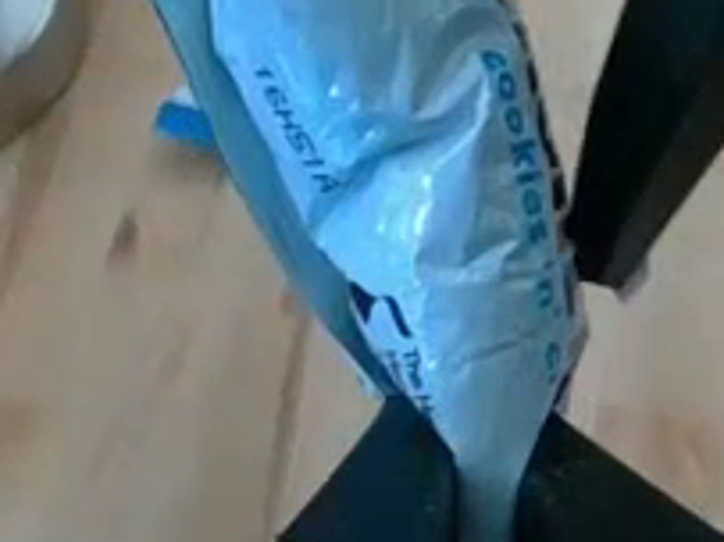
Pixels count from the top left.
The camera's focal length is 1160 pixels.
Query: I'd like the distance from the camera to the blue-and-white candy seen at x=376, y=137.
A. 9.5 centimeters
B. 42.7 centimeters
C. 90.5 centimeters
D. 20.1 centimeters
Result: A
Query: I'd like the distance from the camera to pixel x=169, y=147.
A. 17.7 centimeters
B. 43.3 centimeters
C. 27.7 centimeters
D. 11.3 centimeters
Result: B
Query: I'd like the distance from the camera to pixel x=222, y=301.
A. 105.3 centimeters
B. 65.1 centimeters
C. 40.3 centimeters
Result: C
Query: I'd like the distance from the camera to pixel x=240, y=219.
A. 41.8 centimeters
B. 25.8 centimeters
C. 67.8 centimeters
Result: A
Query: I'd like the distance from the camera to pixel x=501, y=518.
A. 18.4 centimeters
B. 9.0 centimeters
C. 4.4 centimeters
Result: B
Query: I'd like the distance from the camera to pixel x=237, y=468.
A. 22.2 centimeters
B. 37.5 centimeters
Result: B
